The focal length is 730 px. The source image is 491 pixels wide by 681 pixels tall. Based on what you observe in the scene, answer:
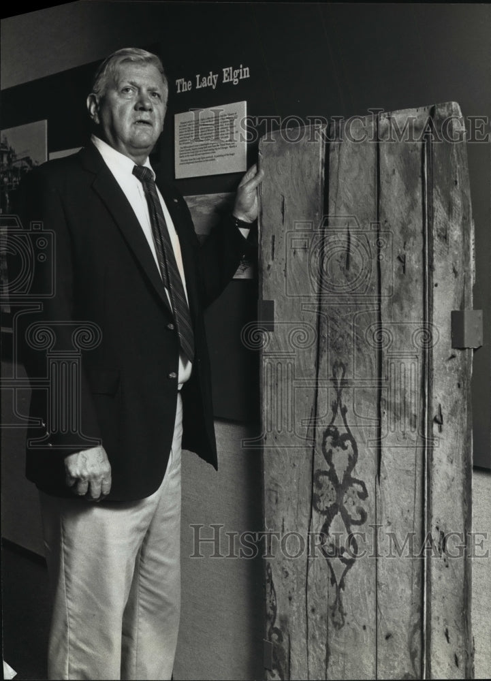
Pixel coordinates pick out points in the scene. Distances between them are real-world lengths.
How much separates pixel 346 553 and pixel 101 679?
0.86 m

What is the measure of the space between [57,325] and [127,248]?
0.32m

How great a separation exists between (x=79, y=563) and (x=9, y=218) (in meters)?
1.14

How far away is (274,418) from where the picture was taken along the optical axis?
2.15 metres

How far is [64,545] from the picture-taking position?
2.24 metres

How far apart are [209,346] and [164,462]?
38cm

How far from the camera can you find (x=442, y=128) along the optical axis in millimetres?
1894

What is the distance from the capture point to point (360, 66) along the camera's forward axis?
198cm

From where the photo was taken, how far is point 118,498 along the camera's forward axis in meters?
2.16

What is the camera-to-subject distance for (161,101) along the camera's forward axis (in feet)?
7.27

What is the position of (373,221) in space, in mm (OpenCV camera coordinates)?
(351, -326, 2002)

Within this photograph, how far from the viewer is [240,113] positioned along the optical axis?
2143mm

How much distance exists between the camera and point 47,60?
2496 millimetres

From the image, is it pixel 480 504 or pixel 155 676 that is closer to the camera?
pixel 480 504

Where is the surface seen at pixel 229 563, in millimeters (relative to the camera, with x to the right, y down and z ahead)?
(-49, 691, 2260)

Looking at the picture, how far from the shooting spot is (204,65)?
7.22 feet

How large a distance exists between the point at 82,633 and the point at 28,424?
68 cm

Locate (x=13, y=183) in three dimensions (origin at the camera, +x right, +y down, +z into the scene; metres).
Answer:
(-0.78, -0.53, 2.47)

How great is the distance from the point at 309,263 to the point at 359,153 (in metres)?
0.33
